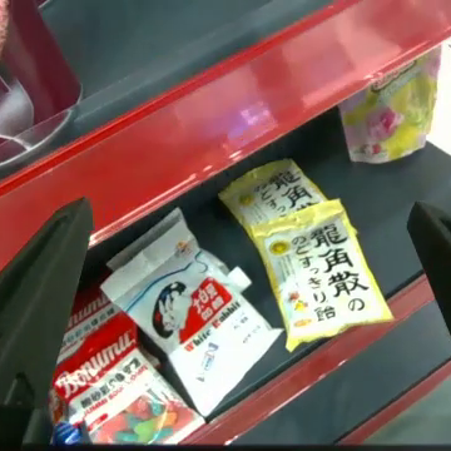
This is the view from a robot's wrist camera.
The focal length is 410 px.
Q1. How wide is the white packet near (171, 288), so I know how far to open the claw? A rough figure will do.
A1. Approx. 119 mm

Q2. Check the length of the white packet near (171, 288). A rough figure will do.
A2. Approx. 206 mm

